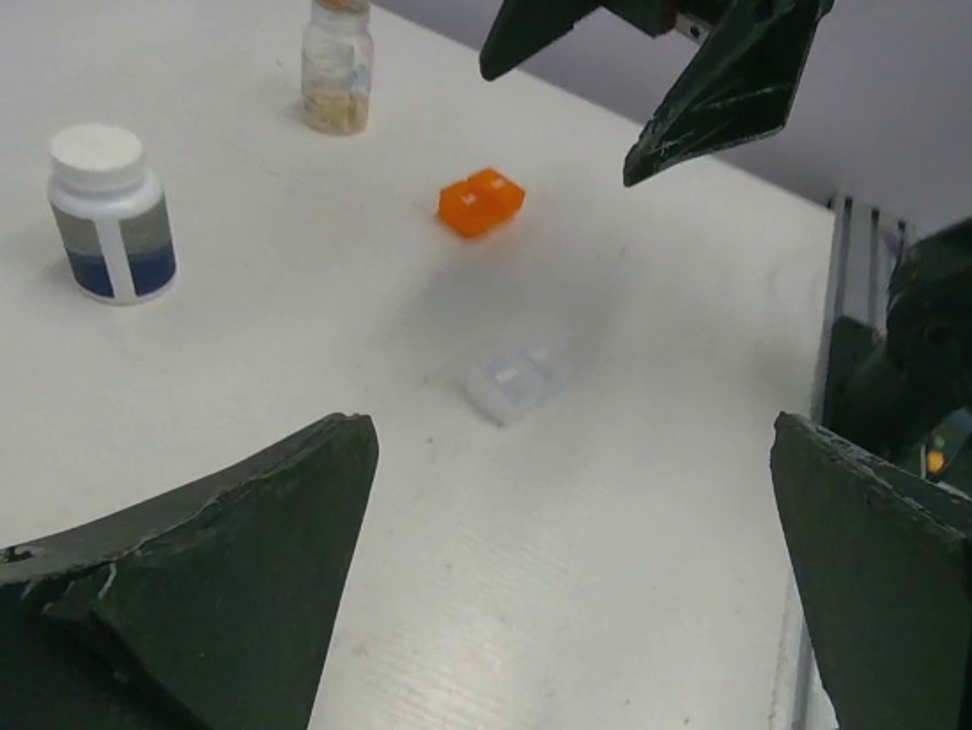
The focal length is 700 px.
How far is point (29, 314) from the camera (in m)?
0.362
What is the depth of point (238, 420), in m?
0.355
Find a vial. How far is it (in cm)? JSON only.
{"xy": [108, 197], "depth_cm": 33.6}
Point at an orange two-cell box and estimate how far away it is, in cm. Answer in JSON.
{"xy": [482, 202], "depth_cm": 50.1}
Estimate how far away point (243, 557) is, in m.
0.094
